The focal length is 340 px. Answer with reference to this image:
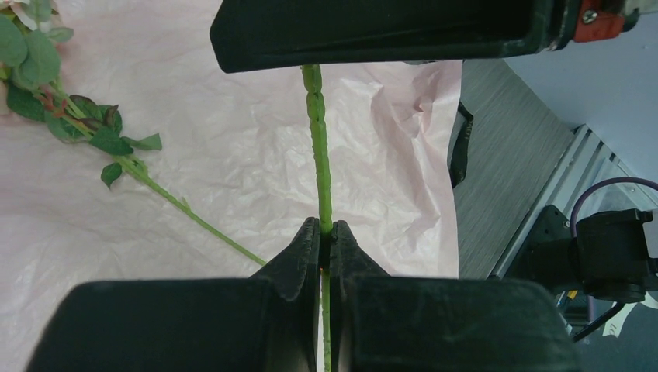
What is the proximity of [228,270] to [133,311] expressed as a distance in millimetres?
308

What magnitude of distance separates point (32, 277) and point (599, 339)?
2.087 feet

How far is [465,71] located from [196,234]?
0.465 metres

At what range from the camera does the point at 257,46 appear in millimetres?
89

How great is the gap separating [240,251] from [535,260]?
0.365 m

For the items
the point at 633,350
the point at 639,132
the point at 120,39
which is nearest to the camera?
the point at 120,39

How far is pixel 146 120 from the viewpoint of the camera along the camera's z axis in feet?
1.124

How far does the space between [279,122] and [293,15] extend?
31.2cm

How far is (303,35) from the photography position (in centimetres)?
8.5

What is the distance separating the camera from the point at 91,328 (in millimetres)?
31

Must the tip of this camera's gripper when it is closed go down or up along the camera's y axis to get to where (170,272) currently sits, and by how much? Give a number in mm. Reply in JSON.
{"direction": "down", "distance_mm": 59}

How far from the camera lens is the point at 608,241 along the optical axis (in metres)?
0.338

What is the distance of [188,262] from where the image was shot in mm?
312

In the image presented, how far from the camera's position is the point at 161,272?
302 millimetres

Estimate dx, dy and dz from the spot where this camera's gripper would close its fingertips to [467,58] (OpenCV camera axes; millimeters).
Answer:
(32, -45, -78)

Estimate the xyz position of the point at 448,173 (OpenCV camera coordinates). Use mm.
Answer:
(152, -19, 427)

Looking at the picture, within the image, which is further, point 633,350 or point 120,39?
point 633,350

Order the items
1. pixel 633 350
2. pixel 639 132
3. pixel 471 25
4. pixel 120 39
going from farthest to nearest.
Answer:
pixel 639 132, pixel 633 350, pixel 120 39, pixel 471 25

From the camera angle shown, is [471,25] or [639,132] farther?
[639,132]

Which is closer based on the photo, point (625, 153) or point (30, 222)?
point (30, 222)

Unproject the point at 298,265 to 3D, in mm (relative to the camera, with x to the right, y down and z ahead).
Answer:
(-8, 21, 90)

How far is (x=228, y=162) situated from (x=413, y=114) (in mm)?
231

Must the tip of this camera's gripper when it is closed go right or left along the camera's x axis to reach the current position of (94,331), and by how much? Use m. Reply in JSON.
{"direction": "left", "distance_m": 0.019}

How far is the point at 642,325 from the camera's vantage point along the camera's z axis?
0.472 meters

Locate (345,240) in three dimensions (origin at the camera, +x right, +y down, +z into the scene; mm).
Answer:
(6, 18, 112)

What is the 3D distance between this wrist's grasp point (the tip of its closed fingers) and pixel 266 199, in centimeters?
21.8

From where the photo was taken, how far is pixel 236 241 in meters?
0.334
